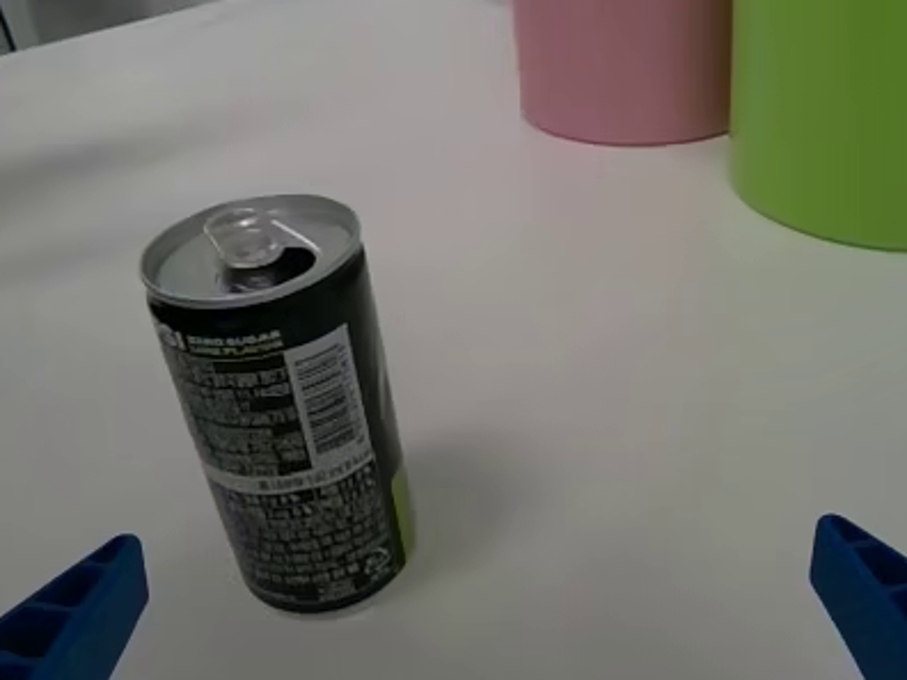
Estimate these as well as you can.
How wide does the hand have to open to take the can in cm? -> approx. 4.9cm
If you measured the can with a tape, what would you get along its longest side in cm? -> approx. 11.1cm
